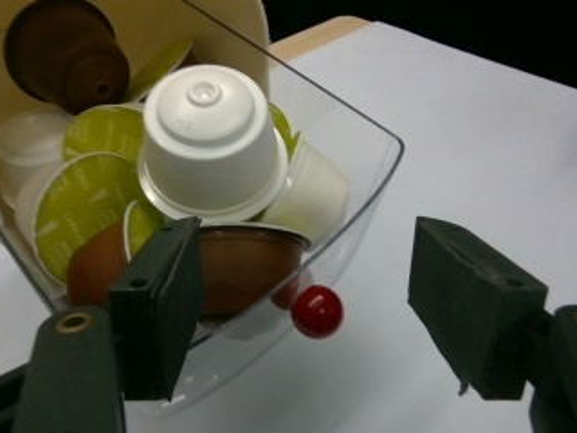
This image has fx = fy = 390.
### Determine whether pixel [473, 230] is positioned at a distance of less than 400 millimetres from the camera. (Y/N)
Y

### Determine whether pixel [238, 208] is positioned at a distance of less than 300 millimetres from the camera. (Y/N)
Y

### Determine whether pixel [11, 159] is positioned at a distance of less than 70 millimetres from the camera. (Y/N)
N

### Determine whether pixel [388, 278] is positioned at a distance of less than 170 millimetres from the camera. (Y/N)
N

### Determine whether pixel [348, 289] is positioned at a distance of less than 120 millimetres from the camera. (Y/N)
N

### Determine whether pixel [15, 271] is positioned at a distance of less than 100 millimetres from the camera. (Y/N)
N

